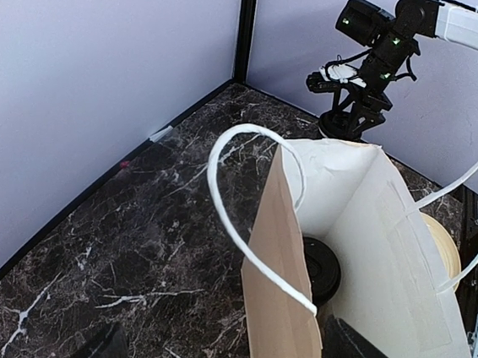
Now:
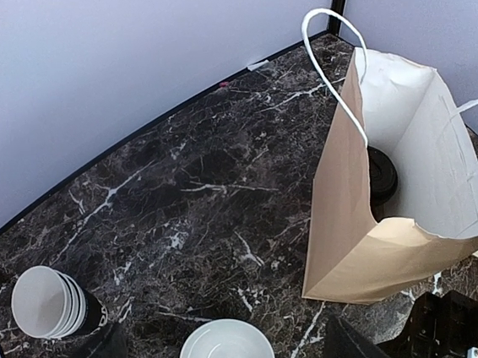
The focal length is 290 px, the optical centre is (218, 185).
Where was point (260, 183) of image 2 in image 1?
[182, 286]
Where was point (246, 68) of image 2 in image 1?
[148, 140]
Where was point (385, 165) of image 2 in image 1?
[324, 259]
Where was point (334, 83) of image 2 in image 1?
[247, 143]
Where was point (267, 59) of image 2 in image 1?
[170, 125]
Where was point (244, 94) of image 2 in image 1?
[148, 175]
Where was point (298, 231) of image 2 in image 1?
[235, 333]
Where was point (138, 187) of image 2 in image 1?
[49, 308]
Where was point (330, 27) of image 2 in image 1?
[236, 74]
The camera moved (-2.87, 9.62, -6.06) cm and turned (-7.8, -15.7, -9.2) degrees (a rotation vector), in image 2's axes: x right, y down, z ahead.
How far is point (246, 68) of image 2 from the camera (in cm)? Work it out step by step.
Same point in image 1: (148, 140)
Lens distortion: too large to triangulate
Depth by eye ~ 69.2 cm
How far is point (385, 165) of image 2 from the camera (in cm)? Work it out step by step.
Same point in image 1: (324, 259)
Lens distortion: too large to triangulate
Depth by eye ~ 34.4 cm
